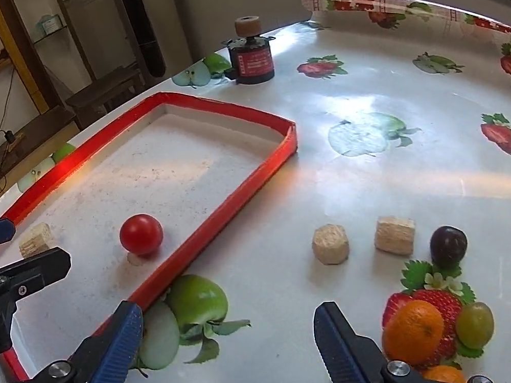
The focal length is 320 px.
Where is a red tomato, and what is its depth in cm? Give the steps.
Pixel: (140, 235)
Edges: (119, 234), (162, 234)
Size in the image = 162 - 119 = 43 px
Actual size: about 3.2 cm
Distance from the camera = focal length * actual size / size in the image = 320 * 3.2 / 43 = 23.8 cm
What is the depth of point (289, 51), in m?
0.46
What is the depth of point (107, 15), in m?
1.68
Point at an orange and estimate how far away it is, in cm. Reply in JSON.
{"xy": [412, 335], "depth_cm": 13.0}
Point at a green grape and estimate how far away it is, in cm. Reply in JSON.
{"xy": [474, 320], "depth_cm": 13.1}
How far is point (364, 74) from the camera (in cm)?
36.3
